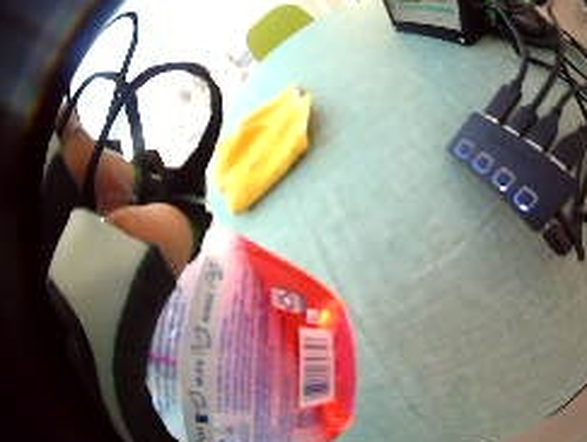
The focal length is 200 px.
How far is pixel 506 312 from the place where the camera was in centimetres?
6.6

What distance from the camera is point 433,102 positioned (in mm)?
122

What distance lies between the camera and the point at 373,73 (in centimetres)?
17.7

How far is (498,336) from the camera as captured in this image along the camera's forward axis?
2.57 inches

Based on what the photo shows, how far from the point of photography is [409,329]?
11.7cm

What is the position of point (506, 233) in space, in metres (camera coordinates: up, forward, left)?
(-0.012, 0.075, -0.134)

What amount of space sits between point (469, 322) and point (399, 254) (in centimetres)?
7.6

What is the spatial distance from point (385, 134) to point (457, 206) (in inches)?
3.65

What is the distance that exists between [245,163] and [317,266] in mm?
191

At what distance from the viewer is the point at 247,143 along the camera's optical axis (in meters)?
0.310

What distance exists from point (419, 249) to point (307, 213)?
0.373ft

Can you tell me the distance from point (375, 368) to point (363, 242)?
113 mm

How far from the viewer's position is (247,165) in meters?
0.278

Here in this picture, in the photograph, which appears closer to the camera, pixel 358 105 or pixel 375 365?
pixel 375 365

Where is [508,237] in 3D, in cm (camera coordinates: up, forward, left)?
(-1.5, 7.3, -13.5)

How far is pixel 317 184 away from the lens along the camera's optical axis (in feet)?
0.655

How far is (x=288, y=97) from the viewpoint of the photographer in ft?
0.870

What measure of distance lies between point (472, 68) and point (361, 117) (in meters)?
0.133

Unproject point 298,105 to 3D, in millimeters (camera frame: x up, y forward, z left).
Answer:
(151, 234, 2)

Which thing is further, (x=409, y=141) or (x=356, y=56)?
(x=356, y=56)
